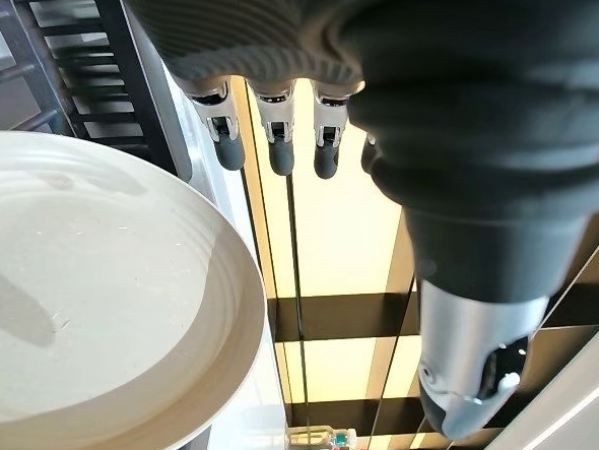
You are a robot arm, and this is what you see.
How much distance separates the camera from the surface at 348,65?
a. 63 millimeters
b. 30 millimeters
a
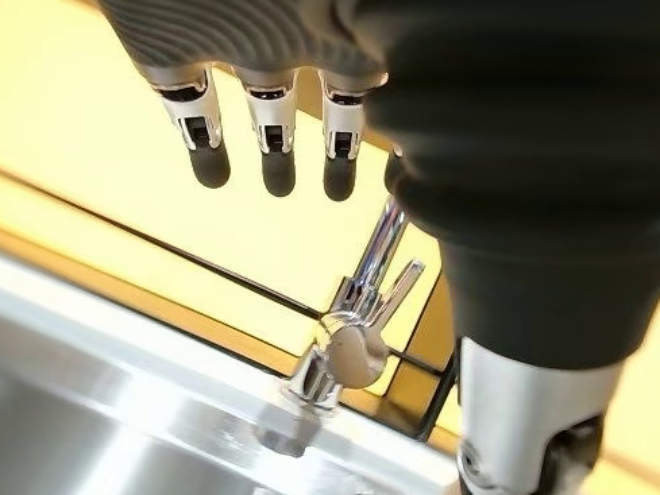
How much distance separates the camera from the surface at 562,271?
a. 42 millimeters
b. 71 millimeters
b
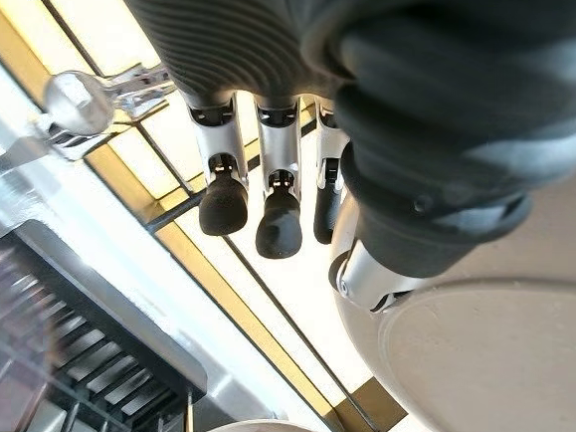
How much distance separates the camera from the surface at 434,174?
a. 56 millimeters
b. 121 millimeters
a
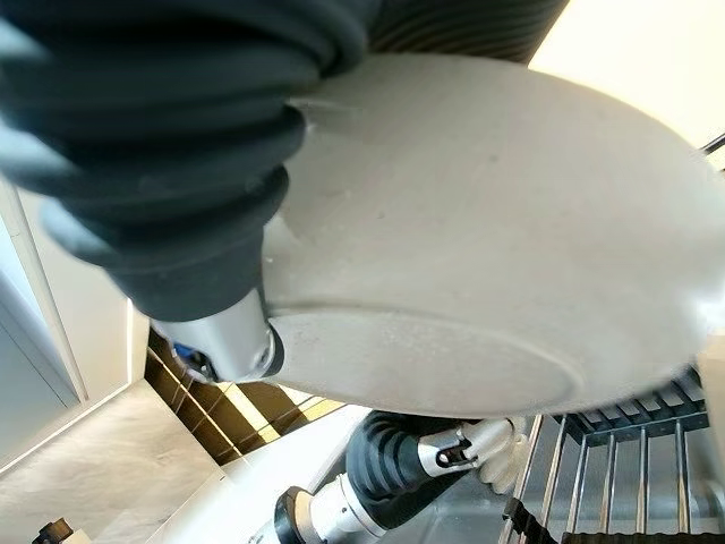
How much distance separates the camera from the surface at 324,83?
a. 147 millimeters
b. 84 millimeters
b
